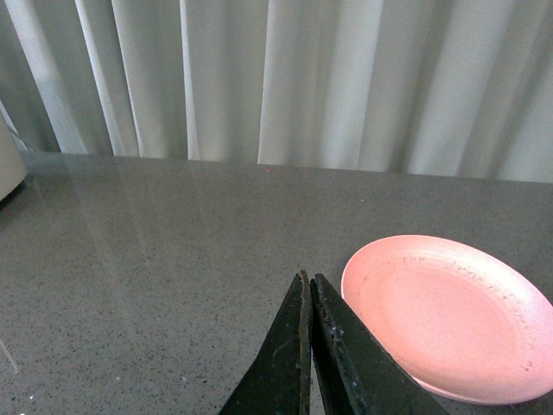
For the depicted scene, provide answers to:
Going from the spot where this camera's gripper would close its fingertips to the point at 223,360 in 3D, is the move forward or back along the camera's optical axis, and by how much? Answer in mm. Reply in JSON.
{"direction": "forward", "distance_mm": 237}

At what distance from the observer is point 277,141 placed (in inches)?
27.44

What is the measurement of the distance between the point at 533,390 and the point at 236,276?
318 mm

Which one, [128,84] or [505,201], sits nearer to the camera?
[505,201]

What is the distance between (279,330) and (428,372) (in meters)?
0.314

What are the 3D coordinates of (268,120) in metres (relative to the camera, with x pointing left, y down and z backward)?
(0.015, -0.176, -0.663)

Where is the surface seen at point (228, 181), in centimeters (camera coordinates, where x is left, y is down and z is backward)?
(9.2, -6.1, -67.1)

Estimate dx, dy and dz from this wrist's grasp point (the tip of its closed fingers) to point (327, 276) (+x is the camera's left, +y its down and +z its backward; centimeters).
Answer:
(-5.7, 6.0, -33.9)

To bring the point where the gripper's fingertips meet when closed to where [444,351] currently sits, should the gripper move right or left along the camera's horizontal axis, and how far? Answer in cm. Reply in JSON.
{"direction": "right", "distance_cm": 16.0}

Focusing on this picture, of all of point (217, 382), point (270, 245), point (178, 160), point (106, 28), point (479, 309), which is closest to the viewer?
point (217, 382)

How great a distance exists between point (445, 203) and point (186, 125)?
1.730ft

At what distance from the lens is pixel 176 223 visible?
54.5 centimetres

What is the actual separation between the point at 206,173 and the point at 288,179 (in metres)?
0.167

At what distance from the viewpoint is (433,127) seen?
0.638 meters

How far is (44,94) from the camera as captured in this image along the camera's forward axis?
0.706 metres

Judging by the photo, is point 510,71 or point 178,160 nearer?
point 510,71

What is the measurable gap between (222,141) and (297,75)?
0.206m

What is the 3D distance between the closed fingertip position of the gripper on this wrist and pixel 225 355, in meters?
0.276

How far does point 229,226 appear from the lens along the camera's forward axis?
537 millimetres

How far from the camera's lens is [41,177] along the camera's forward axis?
68.8 centimetres

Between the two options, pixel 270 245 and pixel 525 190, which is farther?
pixel 525 190

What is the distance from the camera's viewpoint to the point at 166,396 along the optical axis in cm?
30.8

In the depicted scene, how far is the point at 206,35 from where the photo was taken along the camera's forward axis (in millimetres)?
584

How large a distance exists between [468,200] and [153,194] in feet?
1.850

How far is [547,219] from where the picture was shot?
554 mm

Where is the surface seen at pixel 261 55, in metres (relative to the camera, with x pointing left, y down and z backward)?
(0.026, -0.283, -0.620)

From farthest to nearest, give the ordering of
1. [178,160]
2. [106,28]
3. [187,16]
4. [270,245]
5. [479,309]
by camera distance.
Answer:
[178,160], [106,28], [187,16], [270,245], [479,309]
